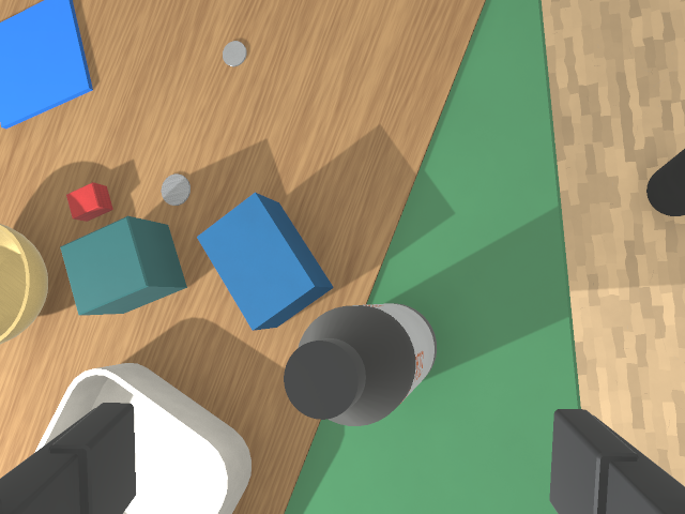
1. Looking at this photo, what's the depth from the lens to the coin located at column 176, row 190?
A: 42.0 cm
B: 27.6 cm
A
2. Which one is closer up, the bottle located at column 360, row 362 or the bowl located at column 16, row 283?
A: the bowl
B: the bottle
B
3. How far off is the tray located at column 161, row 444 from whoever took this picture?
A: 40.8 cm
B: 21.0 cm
A
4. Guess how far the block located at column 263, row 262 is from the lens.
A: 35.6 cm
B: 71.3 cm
A
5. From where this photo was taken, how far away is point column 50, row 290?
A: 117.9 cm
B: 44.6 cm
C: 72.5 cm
B
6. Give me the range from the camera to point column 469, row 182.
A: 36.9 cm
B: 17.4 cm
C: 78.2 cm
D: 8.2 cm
A
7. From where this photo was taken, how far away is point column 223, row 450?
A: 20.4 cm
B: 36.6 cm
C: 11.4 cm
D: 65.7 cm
B
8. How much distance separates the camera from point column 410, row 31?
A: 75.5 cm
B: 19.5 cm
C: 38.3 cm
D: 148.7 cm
C
